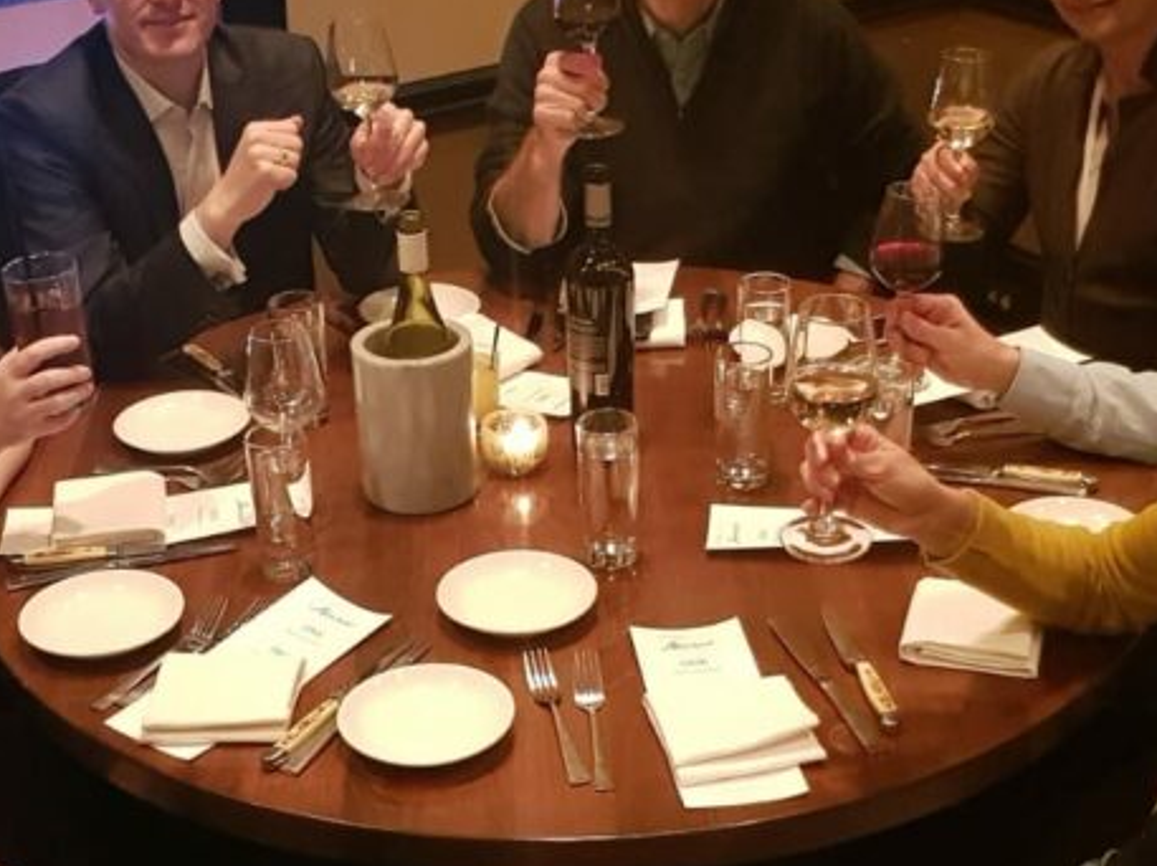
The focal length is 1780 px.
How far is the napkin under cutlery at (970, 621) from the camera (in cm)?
174.6
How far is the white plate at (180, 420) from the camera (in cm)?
219.1
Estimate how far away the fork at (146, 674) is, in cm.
171.4
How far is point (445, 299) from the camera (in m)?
2.496
